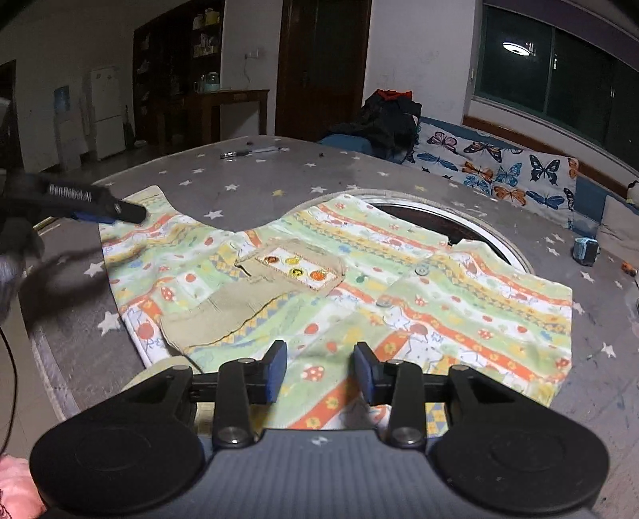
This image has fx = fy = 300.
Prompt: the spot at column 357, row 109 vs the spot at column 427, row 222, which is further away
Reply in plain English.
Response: The spot at column 357, row 109 is the farther one.

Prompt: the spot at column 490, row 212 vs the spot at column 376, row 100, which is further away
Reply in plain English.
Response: The spot at column 376, row 100 is the farther one.

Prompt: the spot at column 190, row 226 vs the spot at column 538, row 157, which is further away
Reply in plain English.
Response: The spot at column 538, row 157 is the farther one.

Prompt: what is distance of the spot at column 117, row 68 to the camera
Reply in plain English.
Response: Looks like 2.78 meters.

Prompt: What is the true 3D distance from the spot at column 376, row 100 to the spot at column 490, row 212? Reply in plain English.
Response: It's about 1.63 meters.

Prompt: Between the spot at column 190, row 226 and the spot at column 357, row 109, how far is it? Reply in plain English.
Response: Estimated: 2.25 meters.

